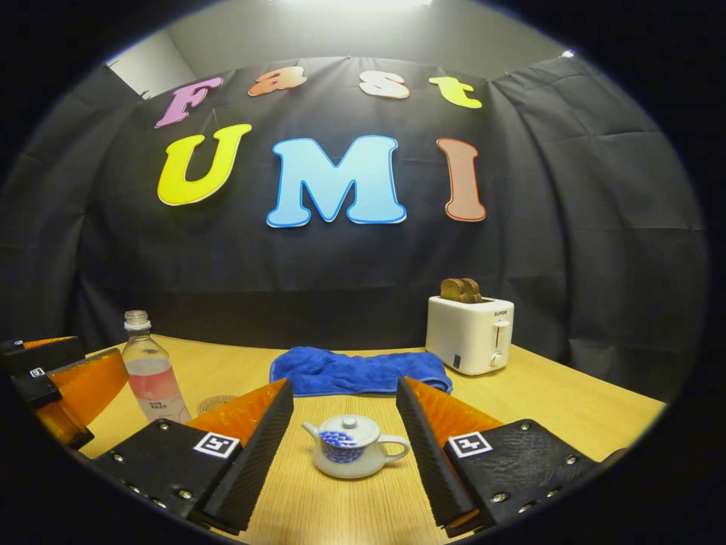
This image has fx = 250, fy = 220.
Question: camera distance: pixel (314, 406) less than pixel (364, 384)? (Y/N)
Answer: Y

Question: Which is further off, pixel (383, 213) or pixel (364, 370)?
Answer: Pixel (383, 213)

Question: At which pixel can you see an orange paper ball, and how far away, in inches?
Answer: No orange paper ball in view, so I can't say.

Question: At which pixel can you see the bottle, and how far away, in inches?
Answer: (150, 369), 6 in

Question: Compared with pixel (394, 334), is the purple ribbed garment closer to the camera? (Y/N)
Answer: I can't spot any purple ribbed garment.

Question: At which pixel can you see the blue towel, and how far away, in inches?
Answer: (359, 371), 17 in

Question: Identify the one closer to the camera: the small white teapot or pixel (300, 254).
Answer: The small white teapot

